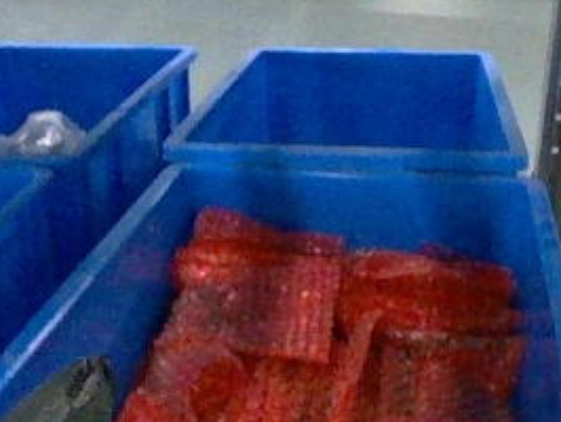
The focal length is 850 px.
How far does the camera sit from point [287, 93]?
Roughly 124.0 centimetres
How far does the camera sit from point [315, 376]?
Roughly 64.2 centimetres
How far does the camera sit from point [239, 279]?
Roughly 72.8 centimetres
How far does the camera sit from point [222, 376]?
Roughly 60.4 centimetres
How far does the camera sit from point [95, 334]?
Roughly 60.9 centimetres
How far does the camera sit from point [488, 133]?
Roughly 98.9 centimetres
